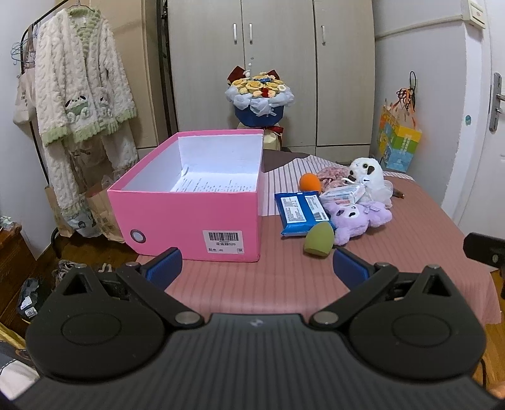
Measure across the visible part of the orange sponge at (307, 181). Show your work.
Actual size ~ 4.4 cm
Endpoints: (299, 181), (321, 183)
Size in the image = sqrt((321 - 299)**2 + (183 - 181)**2) = 22 px
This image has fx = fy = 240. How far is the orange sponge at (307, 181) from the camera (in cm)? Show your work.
Distance from the camera = focal length * actual size / size in the image = 240 * 4.4 / 22 = 48.0 cm
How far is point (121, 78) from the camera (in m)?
0.920
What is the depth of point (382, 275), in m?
0.084
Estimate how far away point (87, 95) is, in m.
0.748
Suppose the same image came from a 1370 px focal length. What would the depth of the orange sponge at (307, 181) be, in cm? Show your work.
Distance from the camera = focal length * actual size / size in the image = 1370 * 4.4 / 22 = 274.0 cm
